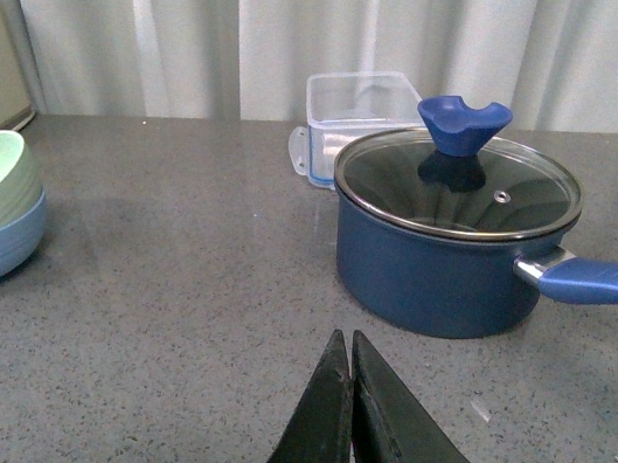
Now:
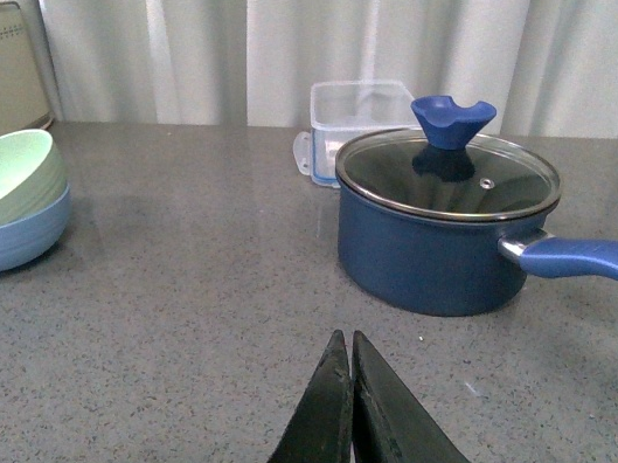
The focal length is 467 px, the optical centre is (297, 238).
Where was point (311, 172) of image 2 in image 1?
[307, 172]
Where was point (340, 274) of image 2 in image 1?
[339, 288]
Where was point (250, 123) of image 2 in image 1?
[243, 116]
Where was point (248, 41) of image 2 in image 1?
[240, 30]
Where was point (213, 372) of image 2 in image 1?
[199, 406]
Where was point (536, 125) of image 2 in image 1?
[544, 118]
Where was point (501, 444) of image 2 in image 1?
out of view
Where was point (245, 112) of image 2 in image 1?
[238, 105]
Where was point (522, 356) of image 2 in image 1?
[538, 385]
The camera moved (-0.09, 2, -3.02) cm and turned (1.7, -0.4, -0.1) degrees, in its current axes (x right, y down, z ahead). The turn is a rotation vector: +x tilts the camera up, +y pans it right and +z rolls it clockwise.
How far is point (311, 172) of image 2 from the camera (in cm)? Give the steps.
In image 1: (307, 172)
Lens distortion: small
With the camera's turn undone = (307, 172) rotated by (-1.7, 0.4, 0.1) degrees = (310, 186)
Disparity in y = 186 - 172 = 14 px
Pixels from centre = 186 - 238 = -52 px
Depth = (focal length * move down - pixels from centre * move ahead) / disparity = (467 * 2 - (-52) * (-3.02)) / 14 = (934 - 157.04) / 14 = 776.96 / 14 = 55.5 cm
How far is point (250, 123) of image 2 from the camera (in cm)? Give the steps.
In image 1: (243, 116)
Lens distortion: small
With the camera's turn undone = (243, 116) rotated by (-1.7, 0.4, 0.1) degrees = (247, 131)
Disparity in y = 131 - 123 = 8 px, too small to triangulate
Depth by eye ~ 73.7 cm
